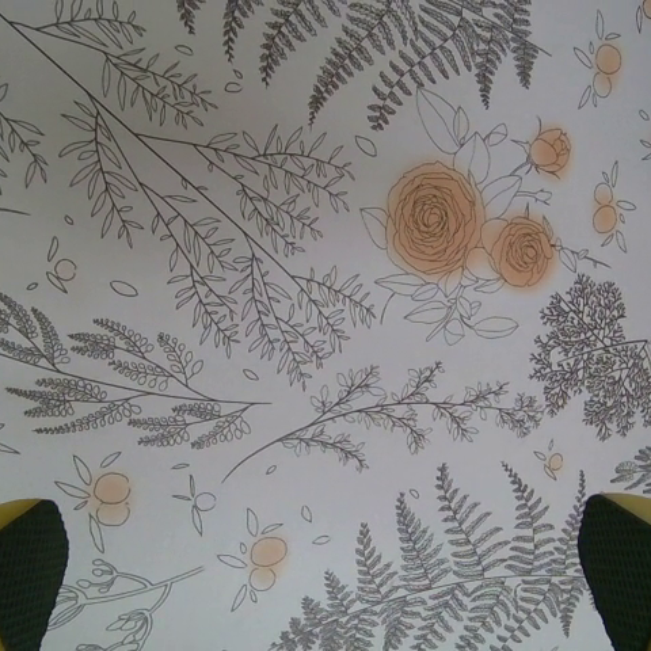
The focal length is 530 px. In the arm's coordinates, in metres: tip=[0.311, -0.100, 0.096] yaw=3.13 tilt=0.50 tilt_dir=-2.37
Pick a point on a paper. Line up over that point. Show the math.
Paper: pixel (313, 292)
Spot straight below the gripper: (227, 409)
Offset right in the picture ≈ 0.030 m
Offset up in the picture ≈ 0.036 m
Picture right, in the arm's axes = (cos(yaw), sin(yaw)) = (cos(3.13), sin(3.13)) = (-1.000, 0.012)
Picture up, in the arm's axes = (-sin(yaw), cos(yaw)) = (-0.012, -1.000)
Move = offset right × picture right + offset up × picture up = 0.030 × (-1.000, 0.012) + 0.036 × (-0.012, -1.000) = (-0.030, -0.036) m
New position = tip + move = (0.311, -0.100) + (-0.030, -0.036) = (0.281, -0.136) m
Distance to move = √((-0.030)² + (-0.036)²) = 0.047 m
Lined up to begin with (within 0.02 m)? 0.047 ≥ 0.02, so no
